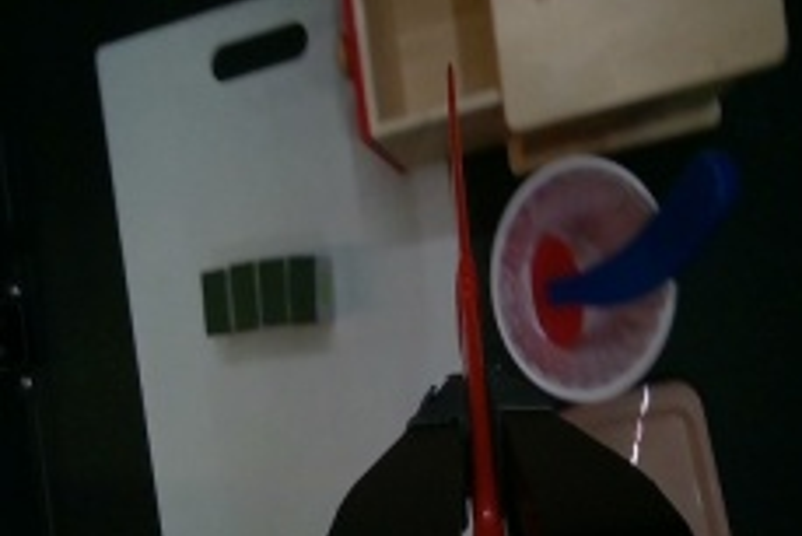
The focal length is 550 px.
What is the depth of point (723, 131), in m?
0.396
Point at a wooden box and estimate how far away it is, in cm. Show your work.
Position in the image: (572, 15)
Endpoints: (344, 28), (782, 28)
Apparent size = 782 - 344 = 438 px
Real size ~ 24.5 cm
Depth = focal length * real size / apparent size = 550 * 24.5 / 438 = 30.8 cm
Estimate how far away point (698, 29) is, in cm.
29.2
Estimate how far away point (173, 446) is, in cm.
43.9
